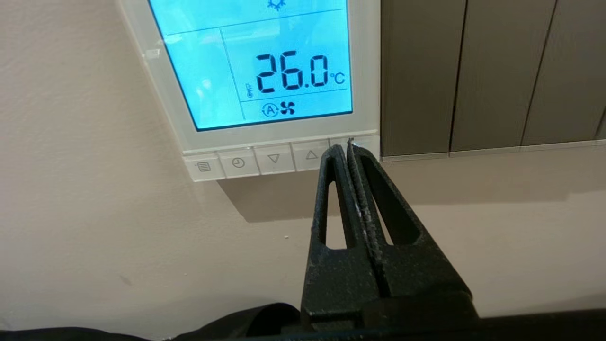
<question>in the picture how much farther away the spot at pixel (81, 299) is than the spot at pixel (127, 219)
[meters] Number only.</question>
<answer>0.049</answer>
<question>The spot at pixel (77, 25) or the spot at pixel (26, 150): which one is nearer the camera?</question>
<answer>spot at pixel (77, 25)</answer>
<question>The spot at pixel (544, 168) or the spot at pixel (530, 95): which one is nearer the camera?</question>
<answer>spot at pixel (530, 95)</answer>
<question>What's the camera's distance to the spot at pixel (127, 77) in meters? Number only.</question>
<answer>0.130</answer>
